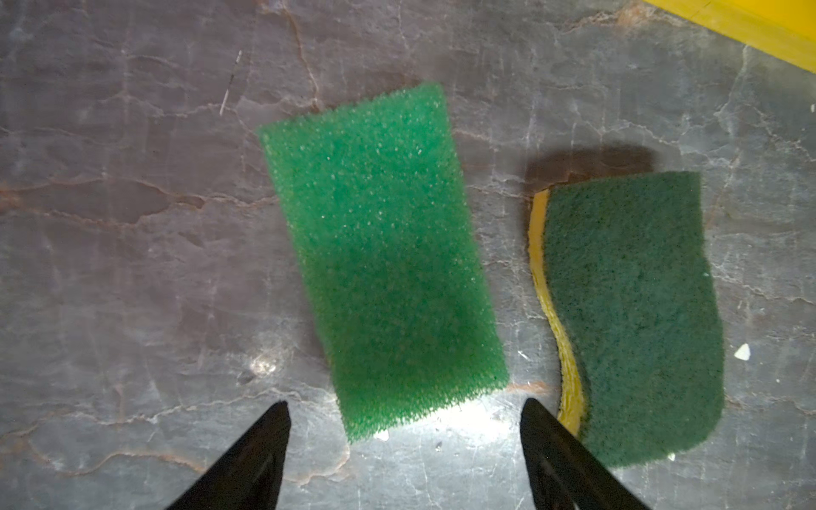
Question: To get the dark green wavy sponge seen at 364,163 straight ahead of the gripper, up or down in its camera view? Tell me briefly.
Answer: In the picture, up.

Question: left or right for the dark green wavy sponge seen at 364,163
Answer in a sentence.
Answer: It's left for the dark green wavy sponge seen at 364,163.

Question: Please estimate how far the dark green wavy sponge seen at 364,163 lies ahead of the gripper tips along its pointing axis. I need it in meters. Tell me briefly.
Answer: Approx. 0.044m.

